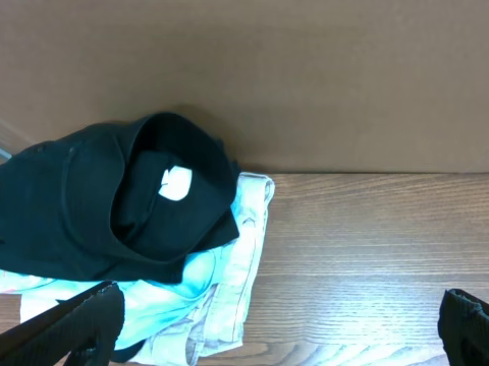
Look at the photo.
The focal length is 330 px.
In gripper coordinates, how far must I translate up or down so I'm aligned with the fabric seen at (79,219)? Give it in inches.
Down: 2.9 inches

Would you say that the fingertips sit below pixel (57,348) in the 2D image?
No

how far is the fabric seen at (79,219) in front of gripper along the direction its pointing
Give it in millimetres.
Around 159 millimetres

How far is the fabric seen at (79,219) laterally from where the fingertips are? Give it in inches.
Left: 6.6 inches

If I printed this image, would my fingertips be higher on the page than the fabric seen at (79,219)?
No

